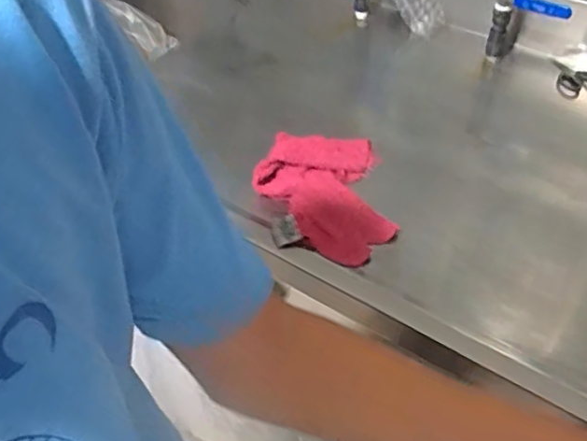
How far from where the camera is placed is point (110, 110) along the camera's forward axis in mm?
264

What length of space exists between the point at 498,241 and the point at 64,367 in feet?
1.824

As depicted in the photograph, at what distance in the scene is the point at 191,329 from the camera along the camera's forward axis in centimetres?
34.6

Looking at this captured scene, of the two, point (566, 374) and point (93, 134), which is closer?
point (93, 134)

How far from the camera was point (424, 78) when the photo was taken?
3.122ft

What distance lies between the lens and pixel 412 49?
1001 mm

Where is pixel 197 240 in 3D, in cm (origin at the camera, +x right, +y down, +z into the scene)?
(-5.2, 1.1, 32.7)

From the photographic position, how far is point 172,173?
1.018 feet

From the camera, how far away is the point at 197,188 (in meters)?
0.328

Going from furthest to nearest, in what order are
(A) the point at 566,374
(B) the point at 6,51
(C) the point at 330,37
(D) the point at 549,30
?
(C) the point at 330,37 > (D) the point at 549,30 > (A) the point at 566,374 > (B) the point at 6,51

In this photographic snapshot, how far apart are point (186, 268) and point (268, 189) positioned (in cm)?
40.8

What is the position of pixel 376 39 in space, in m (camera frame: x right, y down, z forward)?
(0.146, -0.318, 1.040)

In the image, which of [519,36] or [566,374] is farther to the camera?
[519,36]

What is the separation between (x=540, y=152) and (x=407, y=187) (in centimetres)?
20.0

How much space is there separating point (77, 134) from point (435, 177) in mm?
593

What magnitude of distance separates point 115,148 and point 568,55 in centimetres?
85.6

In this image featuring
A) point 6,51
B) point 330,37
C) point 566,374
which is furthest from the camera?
point 330,37

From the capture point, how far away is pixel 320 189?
73.7 cm

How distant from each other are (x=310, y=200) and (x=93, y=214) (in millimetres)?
456

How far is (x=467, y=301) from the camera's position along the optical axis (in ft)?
2.075

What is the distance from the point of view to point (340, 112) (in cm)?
87.1

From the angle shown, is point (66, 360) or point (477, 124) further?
point (477, 124)

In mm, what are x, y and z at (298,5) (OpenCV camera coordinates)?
(9, -411, 1134)
